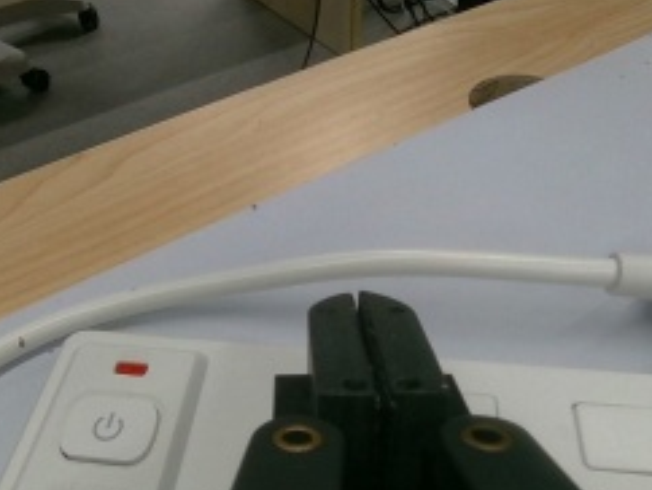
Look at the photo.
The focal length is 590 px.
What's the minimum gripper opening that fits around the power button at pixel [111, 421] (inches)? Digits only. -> 0.7
